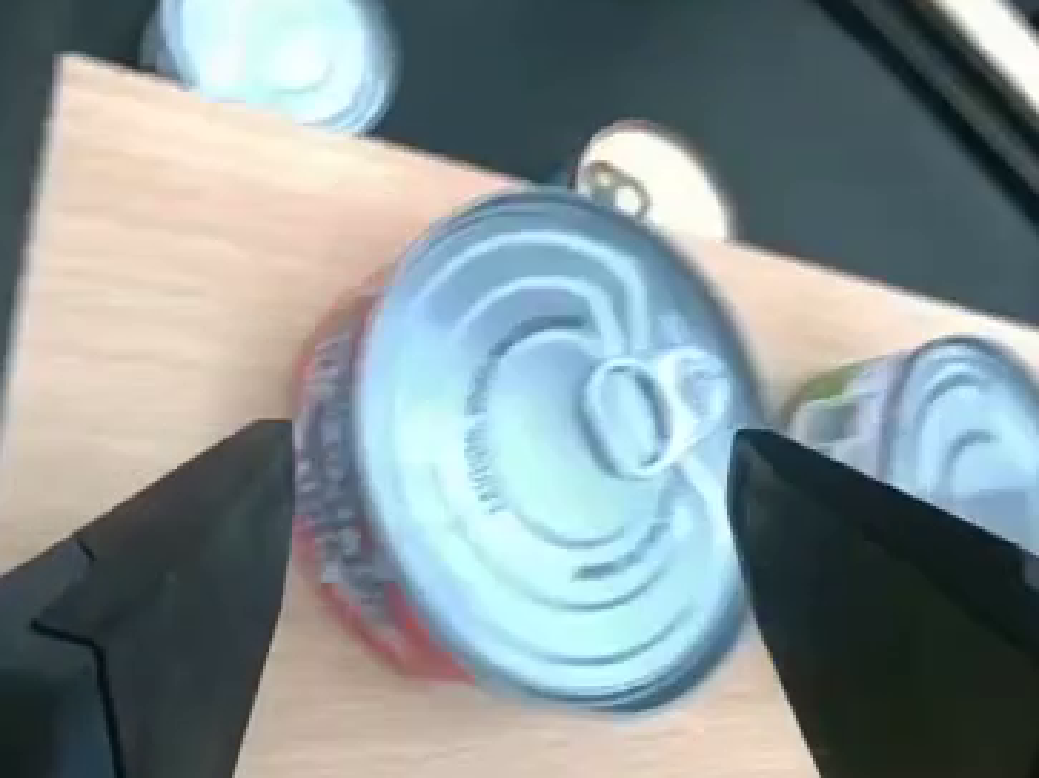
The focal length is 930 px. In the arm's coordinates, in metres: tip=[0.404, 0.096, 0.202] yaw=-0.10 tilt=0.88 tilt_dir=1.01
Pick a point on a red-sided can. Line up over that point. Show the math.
Red-sided can: pixel (559, 441)
Going straight down, the gripper lands at: (408, 504)
Offset right in the image ≈ 0.028 m
Offset up in the image ≈ 0.013 m
Image right, in the arm's axes = (cos(yaw), sin(yaw)) = (cos(-0.10), sin(-0.10)) = (0.995, -0.100)
Image up, in the arm's axes = (-sin(yaw), cos(yaw)) = (0.100, 0.995)
Move = offset right · image right + offset up · image up = 0.028 · (0.995, -0.100) + 0.013 · (0.100, 0.995) = (0.029, 0.010) m
Goal = tip + move = (0.404, 0.096) + (0.029, 0.010) = (0.433, 0.106) m
Distance to move = √(0.029² + 0.010²) = 0.031 m
Lined up to begin with (within 0.02 m)? 0.031 ≥ 0.02, so no
